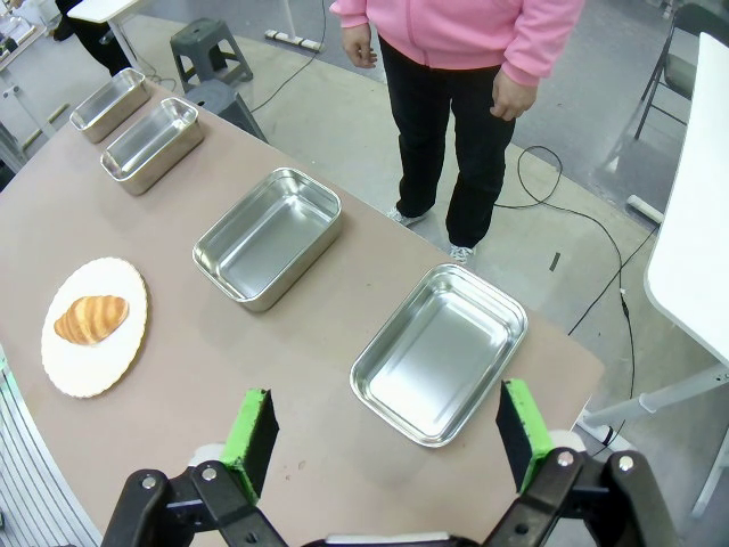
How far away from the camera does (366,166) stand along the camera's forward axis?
1.79 metres

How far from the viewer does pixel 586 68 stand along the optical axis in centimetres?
200.9

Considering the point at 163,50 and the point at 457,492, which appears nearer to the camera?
the point at 457,492

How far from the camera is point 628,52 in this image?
2.08 meters

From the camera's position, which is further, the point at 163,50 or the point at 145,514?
the point at 163,50

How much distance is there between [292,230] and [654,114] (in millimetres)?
2344

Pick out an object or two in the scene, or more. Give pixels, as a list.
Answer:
- black cable (622,283)

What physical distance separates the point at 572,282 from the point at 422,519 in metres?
1.32

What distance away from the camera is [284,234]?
1.848ft

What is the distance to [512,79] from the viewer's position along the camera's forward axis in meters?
0.69

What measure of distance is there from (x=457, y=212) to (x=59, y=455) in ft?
4.15

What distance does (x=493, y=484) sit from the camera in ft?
1.30

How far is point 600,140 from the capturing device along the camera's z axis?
174.9cm

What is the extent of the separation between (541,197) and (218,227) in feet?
4.90

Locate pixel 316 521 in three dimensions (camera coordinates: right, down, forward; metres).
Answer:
(-0.054, 0.263, 0.398)

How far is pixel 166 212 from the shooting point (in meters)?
0.61

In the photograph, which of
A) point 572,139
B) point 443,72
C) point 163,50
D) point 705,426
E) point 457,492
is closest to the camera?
point 457,492

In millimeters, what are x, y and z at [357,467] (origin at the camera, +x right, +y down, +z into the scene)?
(-9, 205, 422)
